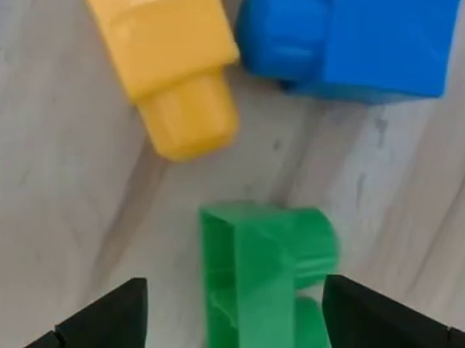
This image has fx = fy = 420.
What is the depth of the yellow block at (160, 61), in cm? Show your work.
Physical span ≈ 3.1 cm
Edges: (118, 76), (233, 36)
Span in pixels = √((233 − 118)² + (76 − 36)²) = 122 px
Depth = focal length × physical span / span in pixels = 420 × 3.1 / 122 = 10.7 cm
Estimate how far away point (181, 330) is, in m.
0.152
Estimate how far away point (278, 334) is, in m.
0.125
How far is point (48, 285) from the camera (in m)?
0.140
